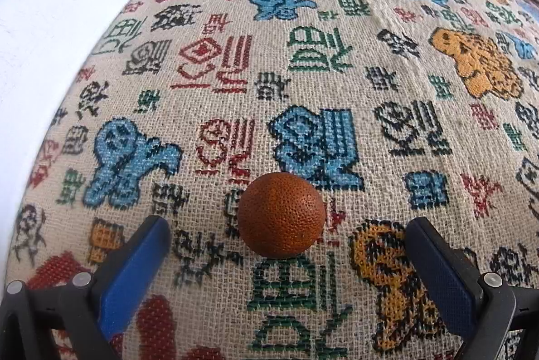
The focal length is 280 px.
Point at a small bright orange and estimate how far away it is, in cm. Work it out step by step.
Location: (281, 211)
Edges: (237, 215), (325, 215)
Span in the image = 325 - 237 = 88 px
Actual span ~ 3.1 cm
Distance = focal length * actual span / span in the image = 280 * 3.1 / 88 = 9.9 cm
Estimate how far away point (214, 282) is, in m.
0.10
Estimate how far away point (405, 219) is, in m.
0.12
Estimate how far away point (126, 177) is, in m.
0.13
